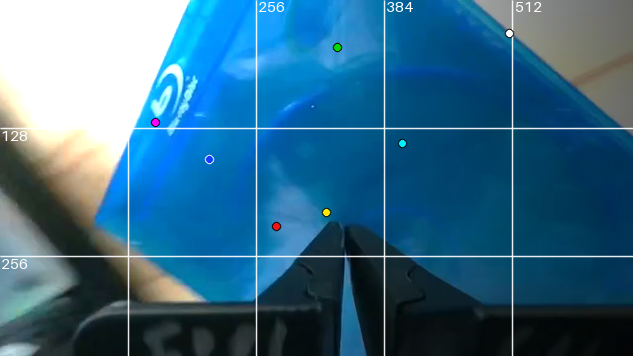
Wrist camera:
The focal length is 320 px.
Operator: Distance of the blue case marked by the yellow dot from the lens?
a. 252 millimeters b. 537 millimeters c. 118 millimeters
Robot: c
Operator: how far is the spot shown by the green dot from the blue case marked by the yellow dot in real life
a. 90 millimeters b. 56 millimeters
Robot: b
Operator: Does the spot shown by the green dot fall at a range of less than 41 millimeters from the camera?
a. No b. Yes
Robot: a
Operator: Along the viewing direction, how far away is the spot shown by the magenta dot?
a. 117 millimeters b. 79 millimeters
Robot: a
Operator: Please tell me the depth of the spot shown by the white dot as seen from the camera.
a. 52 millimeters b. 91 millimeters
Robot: b
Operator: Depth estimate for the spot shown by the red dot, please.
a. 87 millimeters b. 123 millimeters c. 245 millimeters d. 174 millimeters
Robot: b
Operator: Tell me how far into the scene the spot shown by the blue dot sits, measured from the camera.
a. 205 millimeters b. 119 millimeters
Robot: b
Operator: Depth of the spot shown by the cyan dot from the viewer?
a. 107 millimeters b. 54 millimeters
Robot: a
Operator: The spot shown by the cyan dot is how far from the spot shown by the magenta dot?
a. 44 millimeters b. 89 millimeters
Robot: b
